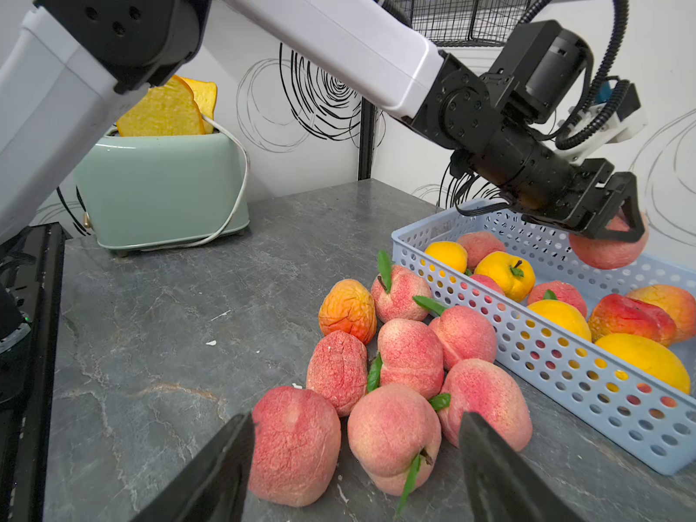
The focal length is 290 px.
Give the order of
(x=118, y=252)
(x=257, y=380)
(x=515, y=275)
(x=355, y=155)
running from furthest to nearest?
(x=355, y=155) → (x=118, y=252) → (x=515, y=275) → (x=257, y=380)

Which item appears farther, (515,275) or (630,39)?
(630,39)

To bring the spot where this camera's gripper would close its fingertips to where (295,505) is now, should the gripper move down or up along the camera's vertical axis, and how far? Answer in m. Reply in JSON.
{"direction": "down", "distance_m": 0.104}

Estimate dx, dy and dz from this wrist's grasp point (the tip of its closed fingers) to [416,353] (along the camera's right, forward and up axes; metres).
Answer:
(0.057, 0.161, -0.026)

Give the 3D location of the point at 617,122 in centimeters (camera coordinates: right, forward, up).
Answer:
(27.3, 28.6, 13.1)

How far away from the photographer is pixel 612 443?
10.26 inches

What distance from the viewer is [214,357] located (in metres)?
0.325

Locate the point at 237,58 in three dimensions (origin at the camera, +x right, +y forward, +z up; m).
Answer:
(-0.235, 0.627, 0.403)

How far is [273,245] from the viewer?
20.85 inches

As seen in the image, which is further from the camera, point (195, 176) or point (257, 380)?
point (195, 176)

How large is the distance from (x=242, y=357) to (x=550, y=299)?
362 mm

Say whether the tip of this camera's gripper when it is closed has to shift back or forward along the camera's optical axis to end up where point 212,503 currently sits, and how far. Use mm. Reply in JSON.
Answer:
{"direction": "back", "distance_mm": 25}

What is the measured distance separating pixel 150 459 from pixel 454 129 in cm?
35.8

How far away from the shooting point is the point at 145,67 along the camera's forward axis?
0.648 ft

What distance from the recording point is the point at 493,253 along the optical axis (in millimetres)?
401

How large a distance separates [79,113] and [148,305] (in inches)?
9.74

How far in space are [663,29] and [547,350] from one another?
0.483 metres

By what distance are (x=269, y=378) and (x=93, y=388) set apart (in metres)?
0.167

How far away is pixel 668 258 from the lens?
44.8cm

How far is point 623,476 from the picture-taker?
9.38 inches

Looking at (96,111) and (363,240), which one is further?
(363,240)

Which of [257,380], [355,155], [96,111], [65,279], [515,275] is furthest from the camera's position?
[355,155]

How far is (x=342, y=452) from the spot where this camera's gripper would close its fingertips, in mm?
186

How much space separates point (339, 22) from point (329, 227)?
1.323 ft

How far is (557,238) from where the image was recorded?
452 mm

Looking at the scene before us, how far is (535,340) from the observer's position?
28.6cm

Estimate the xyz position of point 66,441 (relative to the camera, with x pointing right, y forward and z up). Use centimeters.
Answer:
(-23.4, 25.1, -14.0)
